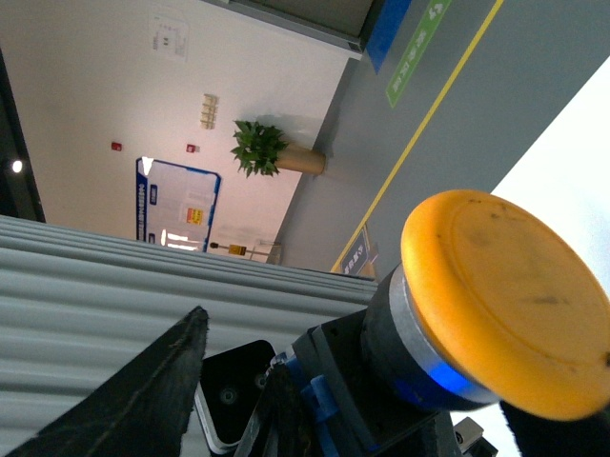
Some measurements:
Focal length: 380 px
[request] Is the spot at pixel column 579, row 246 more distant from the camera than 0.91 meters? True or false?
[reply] False
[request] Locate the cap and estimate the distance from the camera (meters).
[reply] column 505, row 296, 0.054 meters
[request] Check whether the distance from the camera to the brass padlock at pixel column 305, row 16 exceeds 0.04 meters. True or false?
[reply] Not found
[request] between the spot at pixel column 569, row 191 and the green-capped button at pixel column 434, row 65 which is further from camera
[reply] Not in this picture
